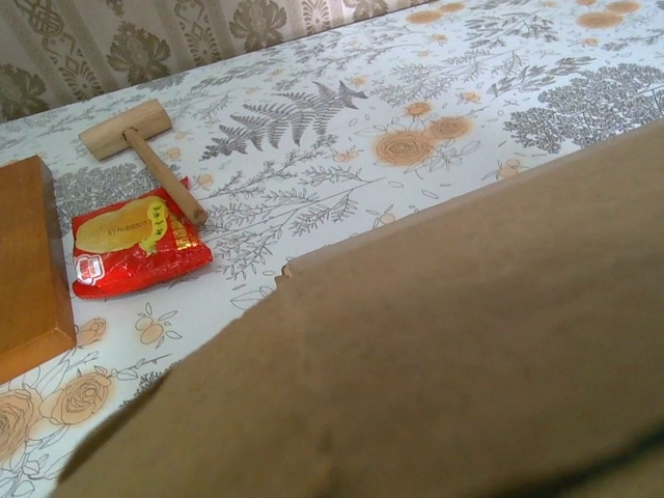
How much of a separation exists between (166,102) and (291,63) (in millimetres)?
138

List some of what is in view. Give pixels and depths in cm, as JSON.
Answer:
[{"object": "wooden mallet", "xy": [145, 146], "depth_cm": 32.1}, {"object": "red snack packet", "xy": [135, 244], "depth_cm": 23.9}]

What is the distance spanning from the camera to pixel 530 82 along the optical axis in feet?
1.121

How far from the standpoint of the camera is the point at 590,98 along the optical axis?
31.3 centimetres

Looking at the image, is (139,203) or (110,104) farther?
(110,104)

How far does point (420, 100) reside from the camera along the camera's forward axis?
1.136ft

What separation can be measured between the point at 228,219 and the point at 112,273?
7.9 centimetres

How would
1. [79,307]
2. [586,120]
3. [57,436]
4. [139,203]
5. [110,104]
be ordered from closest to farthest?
[57,436] → [79,307] → [139,203] → [586,120] → [110,104]

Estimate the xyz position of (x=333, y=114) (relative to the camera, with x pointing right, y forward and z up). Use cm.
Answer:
(-0.2, 35.0, 11.7)

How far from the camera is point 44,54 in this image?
428 mm

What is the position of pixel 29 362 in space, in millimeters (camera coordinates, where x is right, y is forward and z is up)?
(-162, 211, -60)

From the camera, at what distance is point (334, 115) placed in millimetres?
349

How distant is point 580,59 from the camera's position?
35.6 centimetres

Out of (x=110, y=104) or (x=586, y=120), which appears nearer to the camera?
(x=586, y=120)

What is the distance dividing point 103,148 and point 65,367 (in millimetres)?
204

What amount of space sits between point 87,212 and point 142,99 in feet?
0.603

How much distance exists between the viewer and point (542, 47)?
38.3 cm

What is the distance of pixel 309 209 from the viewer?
0.271 metres
